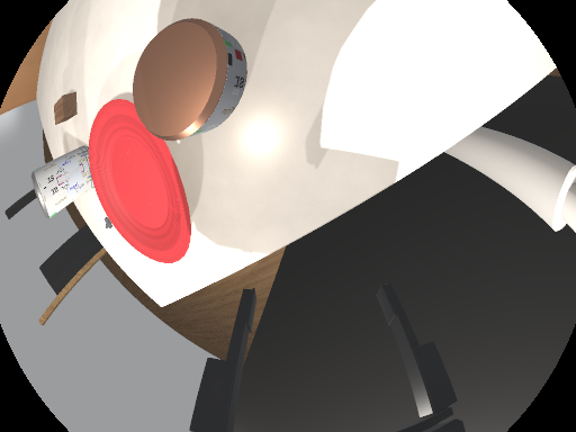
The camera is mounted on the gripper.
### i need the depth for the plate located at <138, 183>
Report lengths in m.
0.168

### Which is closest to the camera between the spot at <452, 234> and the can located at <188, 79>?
can located at <188, 79>

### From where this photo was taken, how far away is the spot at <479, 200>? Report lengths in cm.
31.1

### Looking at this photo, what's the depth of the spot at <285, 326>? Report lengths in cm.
50.7

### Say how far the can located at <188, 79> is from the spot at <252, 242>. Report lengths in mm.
143

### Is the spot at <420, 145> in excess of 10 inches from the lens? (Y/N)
N

